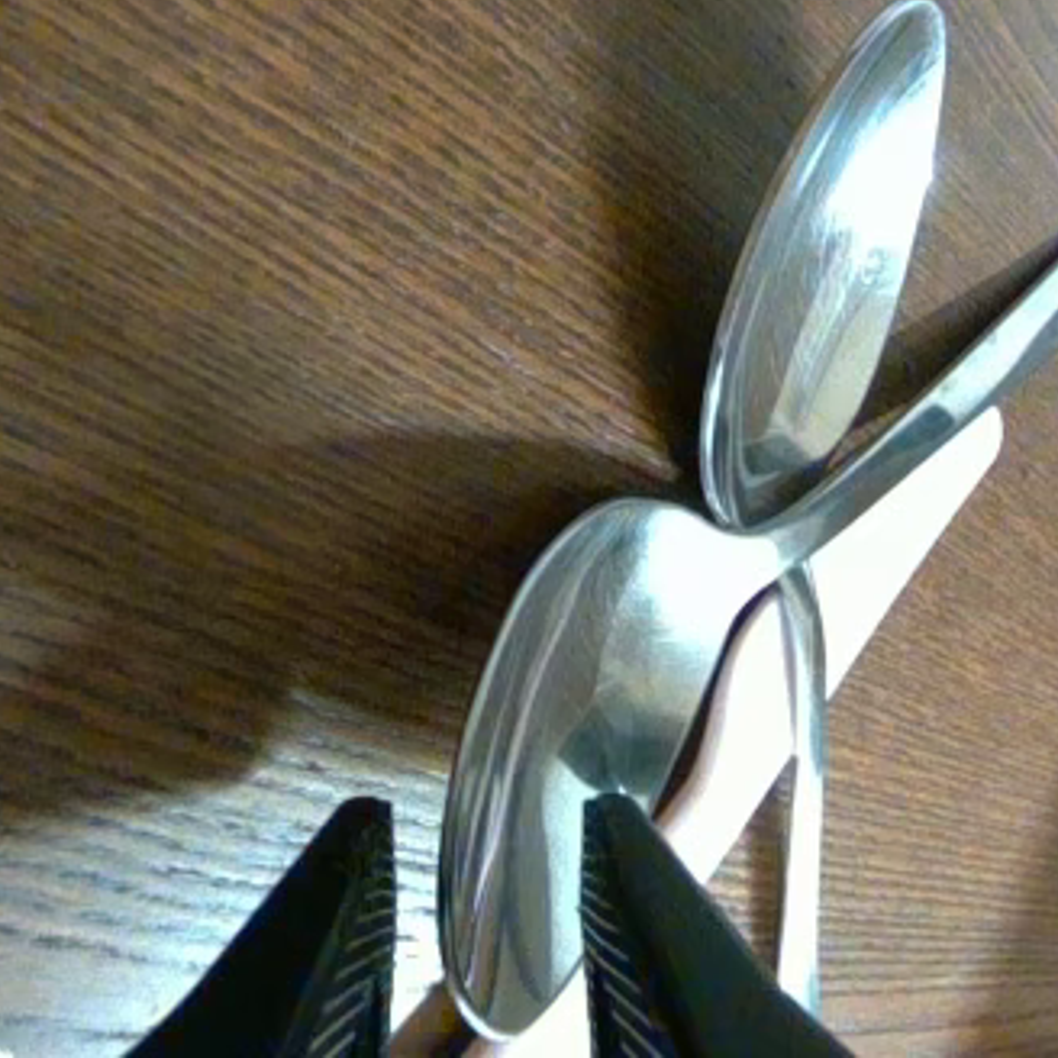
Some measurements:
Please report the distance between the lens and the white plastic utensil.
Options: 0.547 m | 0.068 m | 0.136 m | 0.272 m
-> 0.136 m
